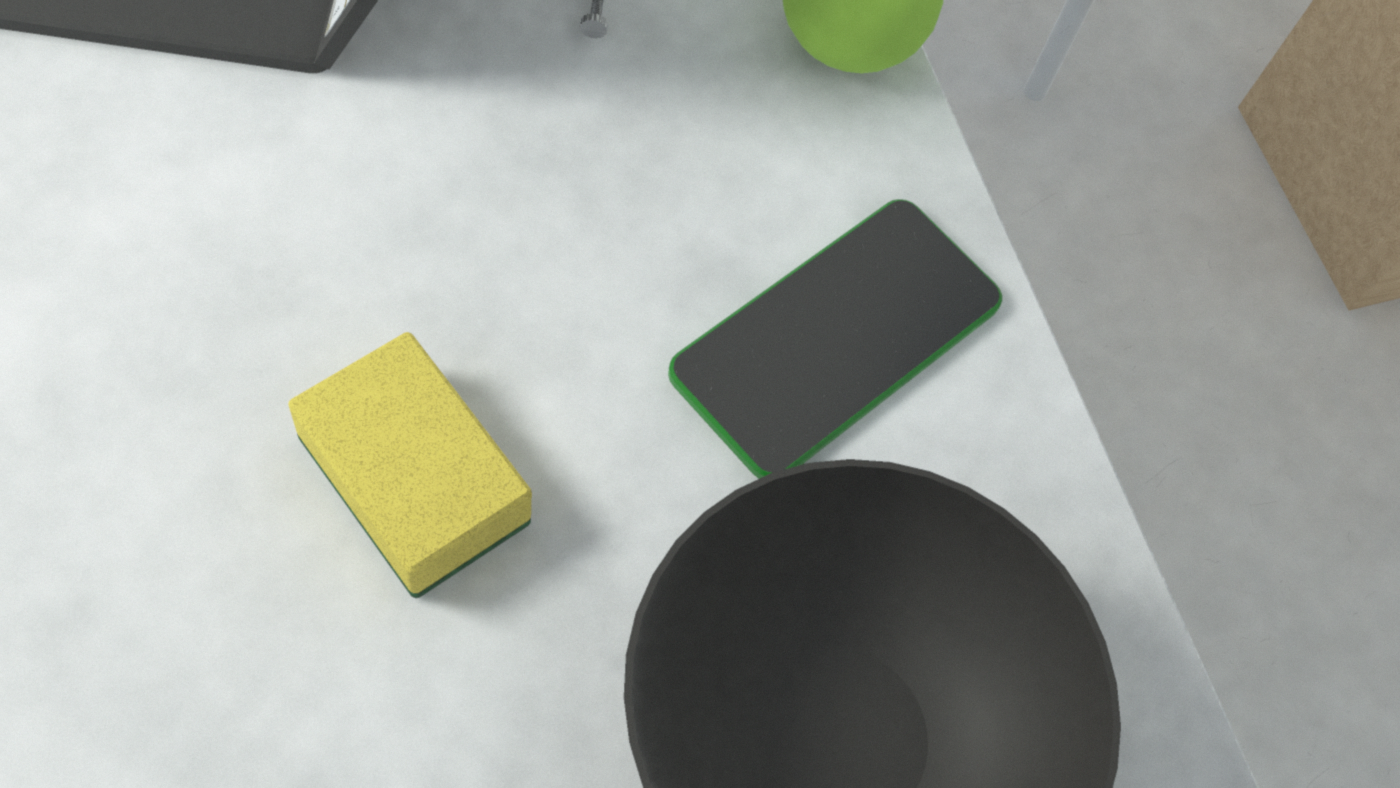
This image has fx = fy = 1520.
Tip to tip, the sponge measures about 99 millimeters.
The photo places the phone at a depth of 713 millimeters.
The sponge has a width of 64 millimeters.
